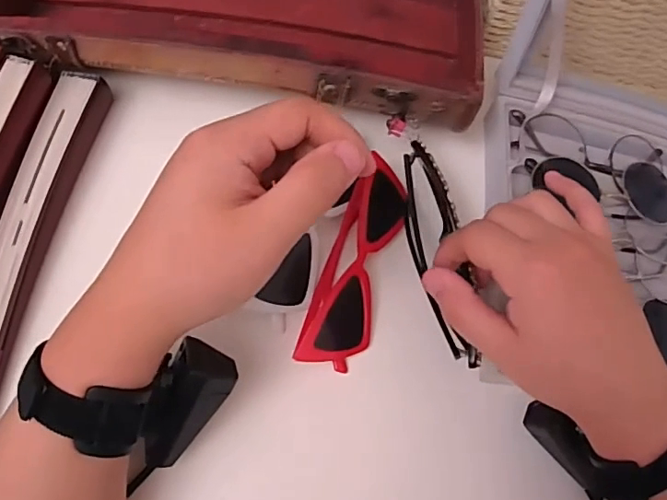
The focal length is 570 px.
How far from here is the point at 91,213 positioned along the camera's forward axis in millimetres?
353

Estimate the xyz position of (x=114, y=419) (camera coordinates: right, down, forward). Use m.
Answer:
(-0.097, 0.075, 0.230)

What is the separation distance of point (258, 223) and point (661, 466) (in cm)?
22.8

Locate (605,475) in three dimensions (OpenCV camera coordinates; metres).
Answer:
(0.143, 0.118, 0.256)

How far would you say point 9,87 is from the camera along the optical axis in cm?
31.6

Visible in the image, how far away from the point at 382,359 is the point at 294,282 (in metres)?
0.071

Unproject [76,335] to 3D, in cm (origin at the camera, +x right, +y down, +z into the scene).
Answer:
(-11.2, 3.7, 22.7)

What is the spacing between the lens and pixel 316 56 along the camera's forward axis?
0.326 meters

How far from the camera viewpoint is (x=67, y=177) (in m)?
0.346

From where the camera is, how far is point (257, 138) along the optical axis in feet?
0.753

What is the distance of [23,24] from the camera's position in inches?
12.80

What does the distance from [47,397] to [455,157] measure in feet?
1.003

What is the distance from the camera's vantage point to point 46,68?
13.27 inches

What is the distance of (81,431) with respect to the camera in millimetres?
222

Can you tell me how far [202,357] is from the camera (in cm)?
28.1
